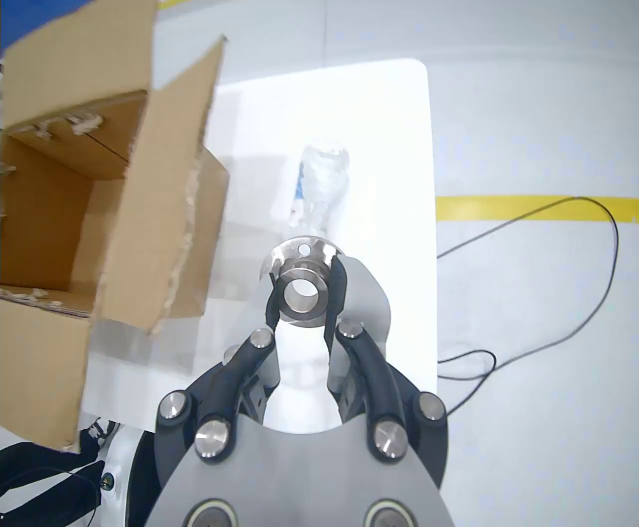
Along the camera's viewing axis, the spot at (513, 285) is 31.0 in out.
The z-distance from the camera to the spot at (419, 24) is 43.8 in.
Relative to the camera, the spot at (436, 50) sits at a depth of 41.7 in.
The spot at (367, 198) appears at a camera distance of 13.6 in.
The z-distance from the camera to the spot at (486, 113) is 36.9 in.
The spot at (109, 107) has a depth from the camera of 10.3 in.
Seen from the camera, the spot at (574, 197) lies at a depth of 31.7 in.
